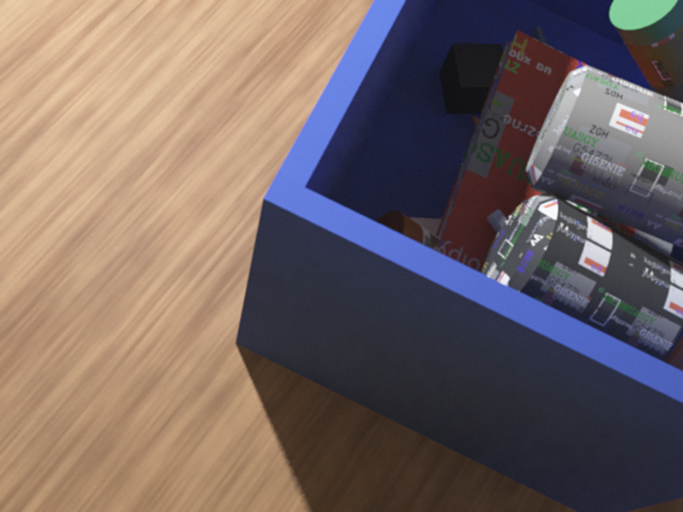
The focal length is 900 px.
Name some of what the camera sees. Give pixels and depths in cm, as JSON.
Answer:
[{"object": "block", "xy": [469, 76], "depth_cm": 64.8}, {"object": "jar", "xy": [592, 275], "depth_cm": 45.5}]

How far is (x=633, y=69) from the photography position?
0.723 m

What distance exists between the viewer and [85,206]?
23.85 inches

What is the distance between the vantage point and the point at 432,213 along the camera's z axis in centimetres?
64.4

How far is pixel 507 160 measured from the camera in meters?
0.549

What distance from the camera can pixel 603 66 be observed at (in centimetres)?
71.9

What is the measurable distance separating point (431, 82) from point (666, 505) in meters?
0.345

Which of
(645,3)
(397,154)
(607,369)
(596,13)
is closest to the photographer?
(607,369)

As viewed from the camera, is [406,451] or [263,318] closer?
[263,318]

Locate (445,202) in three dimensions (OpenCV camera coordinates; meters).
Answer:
(0.075, -0.039, 0.649)

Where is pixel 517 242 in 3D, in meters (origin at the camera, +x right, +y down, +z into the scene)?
(0.093, -0.007, 0.475)

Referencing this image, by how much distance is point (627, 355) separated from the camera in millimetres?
387

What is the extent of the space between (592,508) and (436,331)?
21.3cm

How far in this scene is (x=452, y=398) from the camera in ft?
1.642

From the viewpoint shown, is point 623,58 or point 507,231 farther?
point 623,58

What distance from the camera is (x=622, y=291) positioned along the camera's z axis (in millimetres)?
458

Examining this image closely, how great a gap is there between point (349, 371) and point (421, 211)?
0.512 ft

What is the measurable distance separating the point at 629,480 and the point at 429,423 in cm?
12.3
